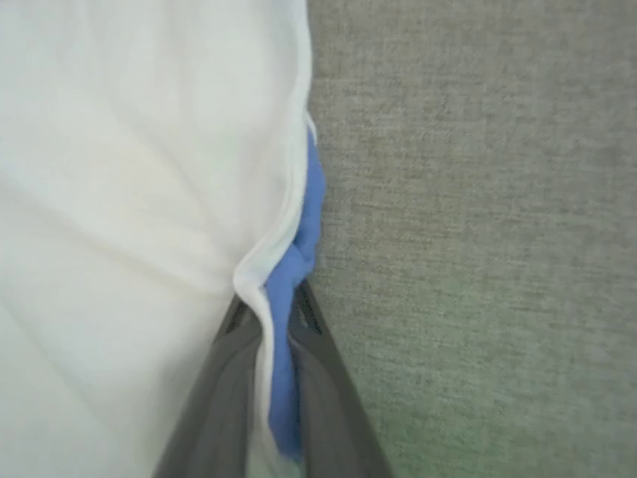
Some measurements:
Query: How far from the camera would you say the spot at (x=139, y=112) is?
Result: 9.9 centimeters
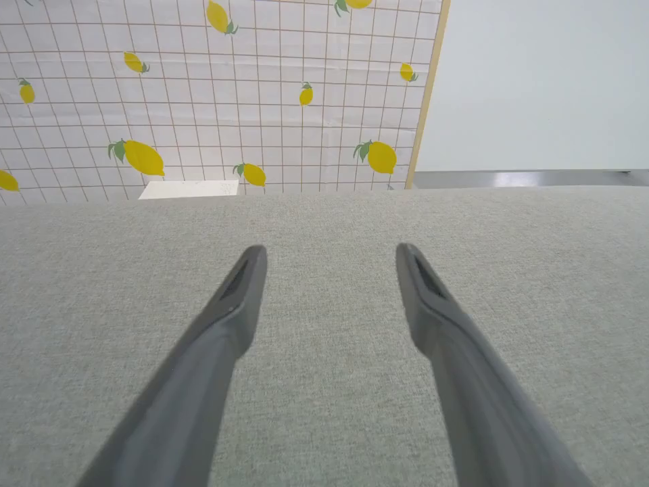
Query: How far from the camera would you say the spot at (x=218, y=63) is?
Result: 69.5 centimeters
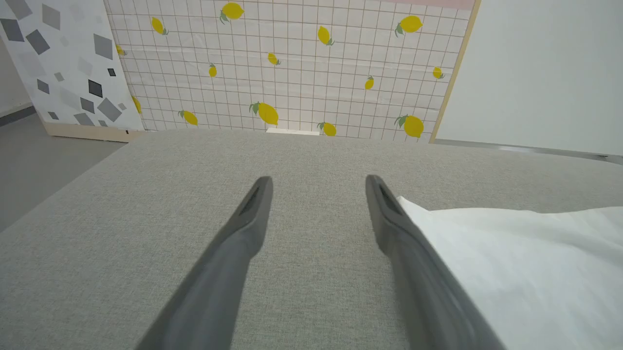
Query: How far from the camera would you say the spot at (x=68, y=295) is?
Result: 20.3 centimeters
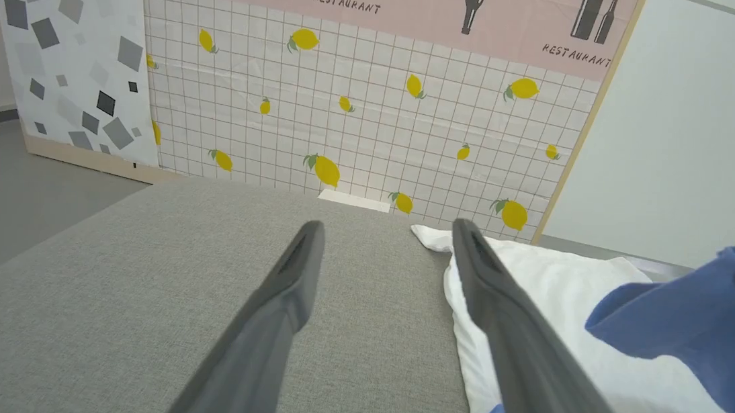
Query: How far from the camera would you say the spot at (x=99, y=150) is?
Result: 116.4 centimeters
